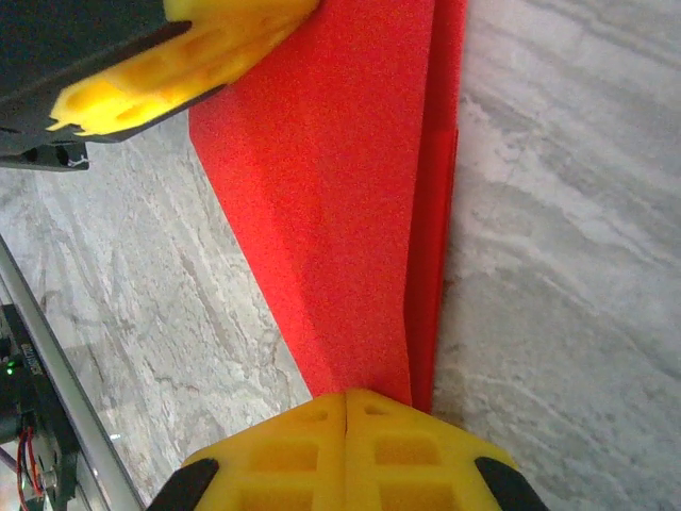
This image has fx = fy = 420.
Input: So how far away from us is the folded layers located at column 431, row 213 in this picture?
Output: about 2.9 inches
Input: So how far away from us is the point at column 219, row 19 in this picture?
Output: about 2.9 inches
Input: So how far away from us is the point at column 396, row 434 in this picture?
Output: about 2.8 inches
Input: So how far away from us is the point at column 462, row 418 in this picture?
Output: about 3.1 inches
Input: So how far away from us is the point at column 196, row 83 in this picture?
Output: about 4.0 inches
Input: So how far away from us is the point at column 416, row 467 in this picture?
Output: about 2.4 inches
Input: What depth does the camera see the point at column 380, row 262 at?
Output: about 3.2 inches
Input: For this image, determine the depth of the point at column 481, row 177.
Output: about 2.9 inches
